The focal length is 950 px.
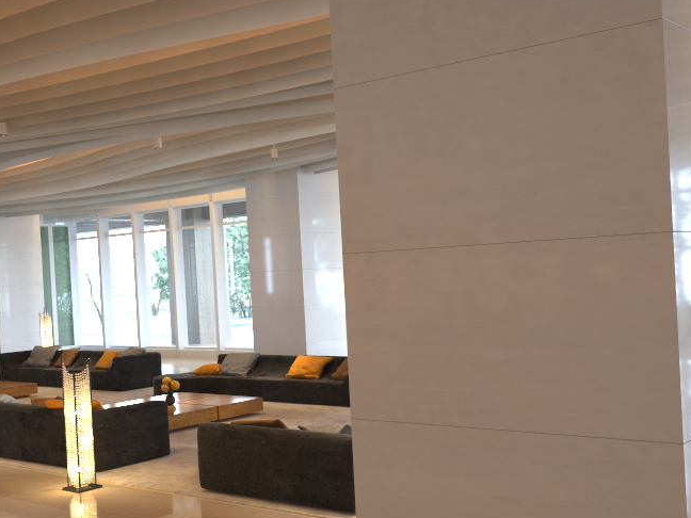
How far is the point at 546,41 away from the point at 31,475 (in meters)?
7.50

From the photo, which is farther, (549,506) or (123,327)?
(123,327)

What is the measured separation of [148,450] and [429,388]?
657cm

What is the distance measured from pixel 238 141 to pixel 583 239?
32.4 feet

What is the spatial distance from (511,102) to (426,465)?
4.25 ft

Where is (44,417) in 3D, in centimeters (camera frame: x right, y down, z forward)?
(-302, 159, 937)

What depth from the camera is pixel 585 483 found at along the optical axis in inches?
118

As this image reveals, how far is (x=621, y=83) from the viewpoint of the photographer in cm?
289

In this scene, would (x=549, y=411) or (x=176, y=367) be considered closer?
(x=549, y=411)

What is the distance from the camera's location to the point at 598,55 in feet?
9.62

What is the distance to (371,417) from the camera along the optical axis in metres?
3.51

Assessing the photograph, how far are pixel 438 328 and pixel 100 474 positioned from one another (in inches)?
249

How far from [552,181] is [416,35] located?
29.4 inches

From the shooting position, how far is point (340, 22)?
356cm

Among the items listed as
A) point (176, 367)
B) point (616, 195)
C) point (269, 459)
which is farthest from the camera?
point (176, 367)

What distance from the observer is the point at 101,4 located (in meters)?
6.51

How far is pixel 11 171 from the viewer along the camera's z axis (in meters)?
16.9

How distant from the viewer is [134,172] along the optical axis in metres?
15.0

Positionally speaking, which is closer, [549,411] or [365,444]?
[549,411]

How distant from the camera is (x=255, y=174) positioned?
1599 cm

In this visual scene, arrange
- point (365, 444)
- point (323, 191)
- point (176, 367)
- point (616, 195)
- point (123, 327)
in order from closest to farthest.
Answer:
1. point (616, 195)
2. point (365, 444)
3. point (323, 191)
4. point (176, 367)
5. point (123, 327)

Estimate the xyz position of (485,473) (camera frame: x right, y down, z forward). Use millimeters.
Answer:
(476, 731, 3212)

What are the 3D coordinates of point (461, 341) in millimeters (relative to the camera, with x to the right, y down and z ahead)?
(397, 285, 3263)
